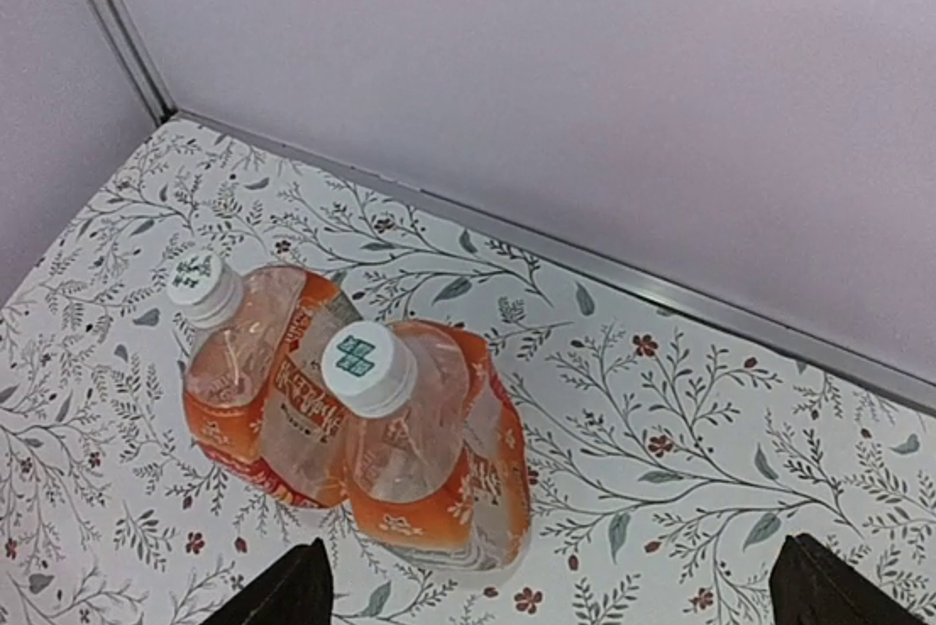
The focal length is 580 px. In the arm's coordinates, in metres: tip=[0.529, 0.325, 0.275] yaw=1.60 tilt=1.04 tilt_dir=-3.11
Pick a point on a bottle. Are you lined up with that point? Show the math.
Bottle: at (264, 419)
Going straight down, the gripper lands at: (553, 615)
Offset right in the image ≈ -0.136 m
Offset up in the image ≈ 0.079 m
Image right, in the arm's axes = (cos(yaw), sin(yaw)) = (cos(1.60), sin(1.60)) = (-0.029, 1.000)
Image up, in the arm's axes = (-sin(yaw), cos(yaw)) = (-1.000, -0.029)
Move = offset right × image right + offset up × image up = -0.136 × (-0.029, 1.000) + 0.079 × (-1.000, -0.029) = (-0.075, -0.138) m
Goal = tip + move = (0.529, 0.325) + (-0.075, -0.138) = (0.454, 0.187) m
Distance to move = √((-0.075)² + (-0.138)²) = 0.157 m
Lined up (within 0.02 m)? 0.157 ≥ 0.02, so no
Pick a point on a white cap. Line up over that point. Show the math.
White cap: at (369, 370)
Going straight down, the gripper lands at: (553, 615)
Offset right in the image ≈ -0.059 m
Offset up in the image ≈ 0.071 m
Image right, in the arm's axes = (cos(yaw), sin(yaw)) = (cos(1.60), sin(1.60)) = (-0.029, 1.000)
Image up, in the arm's axes = (-sin(yaw), cos(yaw)) = (-1.000, -0.029)
Move = offset right × image right + offset up × image up = -0.059 × (-0.029, 1.000) + 0.071 × (-1.000, -0.029) = (-0.069, -0.061) m
Goal = tip + move = (0.529, 0.325) + (-0.069, -0.061) = (0.460, 0.264) m
Distance to move = √((-0.069)² + (-0.061)²) = 0.092 m
Lined up before the move (within 0.02 m)? 0.092 ≥ 0.02, so no
